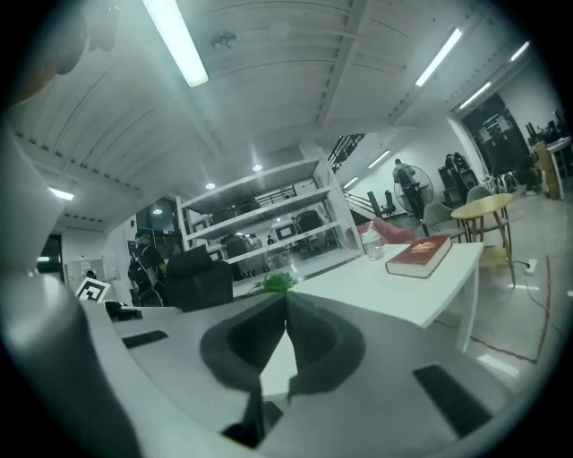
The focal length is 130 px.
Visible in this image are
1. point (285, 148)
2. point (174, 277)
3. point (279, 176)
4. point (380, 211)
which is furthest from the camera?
point (380, 211)

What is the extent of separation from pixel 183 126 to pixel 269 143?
141.7 centimetres

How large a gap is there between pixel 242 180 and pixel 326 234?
11.902ft

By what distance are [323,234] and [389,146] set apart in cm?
382.7

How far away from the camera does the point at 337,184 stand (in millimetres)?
1517

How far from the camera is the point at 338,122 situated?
2.180 metres

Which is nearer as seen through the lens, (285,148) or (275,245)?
(275,245)

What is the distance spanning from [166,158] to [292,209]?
2.236 meters

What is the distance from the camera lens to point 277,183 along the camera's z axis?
1952 mm

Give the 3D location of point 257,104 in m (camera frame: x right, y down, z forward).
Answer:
(-0.387, -1.722, 1.475)

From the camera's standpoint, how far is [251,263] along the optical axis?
287.6 cm

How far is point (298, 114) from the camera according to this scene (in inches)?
74.10

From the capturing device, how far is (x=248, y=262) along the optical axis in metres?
2.872

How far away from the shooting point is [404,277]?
356 mm

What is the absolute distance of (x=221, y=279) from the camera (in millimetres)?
742

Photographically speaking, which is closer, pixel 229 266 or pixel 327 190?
pixel 229 266

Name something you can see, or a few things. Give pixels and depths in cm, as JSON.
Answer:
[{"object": "plant", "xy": [276, 283], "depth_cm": 42.2}]

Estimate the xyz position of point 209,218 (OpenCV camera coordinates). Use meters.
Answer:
(-0.958, -0.113, 1.590)
